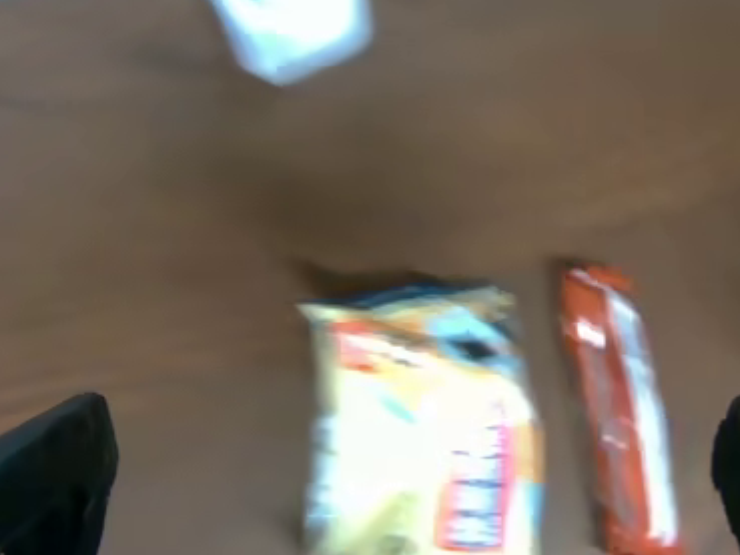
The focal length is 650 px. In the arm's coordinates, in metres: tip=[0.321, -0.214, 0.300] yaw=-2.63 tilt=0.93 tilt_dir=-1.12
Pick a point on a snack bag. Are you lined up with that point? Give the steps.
Snack bag: at (602, 333)
Spot straight below the gripper: (363, 505)
Error right in the image ≈ 0.146 m
Error up in the image ≈ 0.100 m
Image right, in the arm's axes = (cos(yaw), sin(yaw)) = (cos(-2.63), sin(-2.63)) = (-0.872, -0.490)
Image up, in the arm's axes = (-sin(yaw), cos(yaw)) = (0.490, -0.872)
Move = error right × image right + error up × image up = 0.146 × (-0.872, -0.490) + 0.100 × (0.490, -0.872) = (-0.078, -0.159) m
New position = tip + move = (0.321, -0.214) + (-0.078, -0.159) = (0.243, -0.373) m
Distance to move = √((-0.078)² + (-0.159)²) = 0.177 m
Lined up (within 0.02 m)? 0.177 ≥ 0.02, so no
